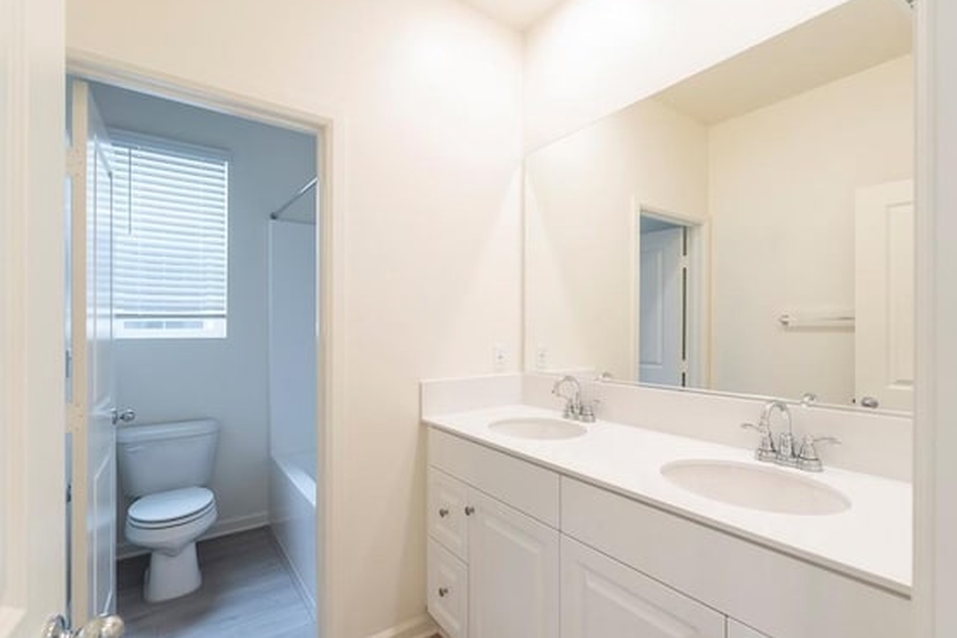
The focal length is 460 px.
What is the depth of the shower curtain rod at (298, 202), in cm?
278.7
